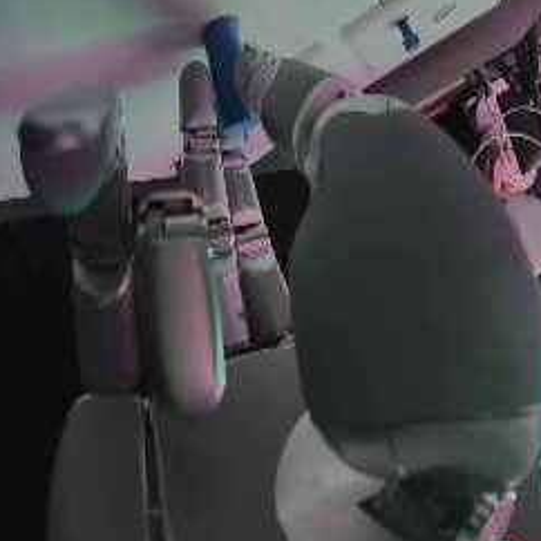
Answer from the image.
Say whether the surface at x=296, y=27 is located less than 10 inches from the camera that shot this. yep
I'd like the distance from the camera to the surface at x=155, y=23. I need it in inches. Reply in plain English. The camera is separated from the surface at x=155, y=23 by 4.0 inches.
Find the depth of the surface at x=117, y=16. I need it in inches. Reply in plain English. Relative to the camera, the surface at x=117, y=16 sits at a depth of 3.5 inches.
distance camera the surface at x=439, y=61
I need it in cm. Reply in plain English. The surface at x=439, y=61 is at a depth of 33.6 centimeters.
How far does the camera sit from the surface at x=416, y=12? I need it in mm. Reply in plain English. The surface at x=416, y=12 appears at a camera distance of 164 millimeters.
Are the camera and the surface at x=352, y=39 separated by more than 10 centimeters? yep
